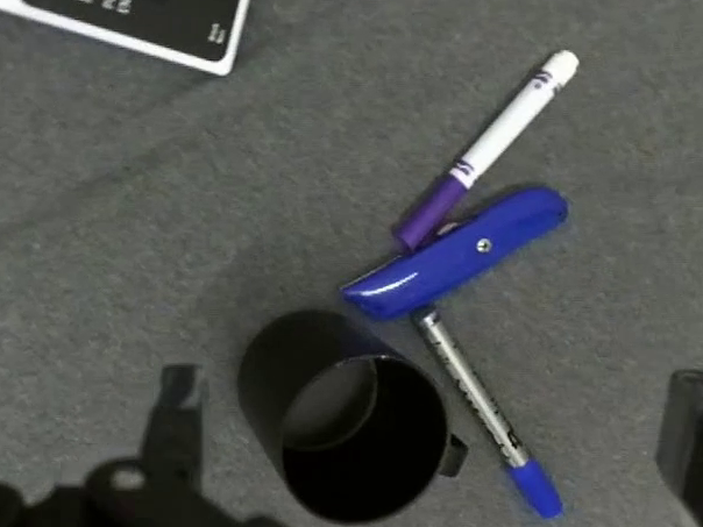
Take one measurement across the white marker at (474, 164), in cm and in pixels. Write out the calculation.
Physical size ≈ 14.2 cm
Opposite edges: (403, 244), (573, 55)
Size in the image = √((573 - 403)² + (244 - 55)²) = 254 px
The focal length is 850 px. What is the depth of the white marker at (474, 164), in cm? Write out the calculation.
Distance from the camera = focal length · physical size / size in the image = 850 · 14.2 / 254 = 47.5 cm
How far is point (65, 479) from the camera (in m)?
0.466
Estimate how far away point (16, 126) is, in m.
0.415
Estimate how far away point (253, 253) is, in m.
0.463
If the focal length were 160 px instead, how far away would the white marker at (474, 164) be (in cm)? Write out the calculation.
Distance from the camera = focal length · physical size / size in the image = 160 · 14.2 / 254 = 8.9 cm
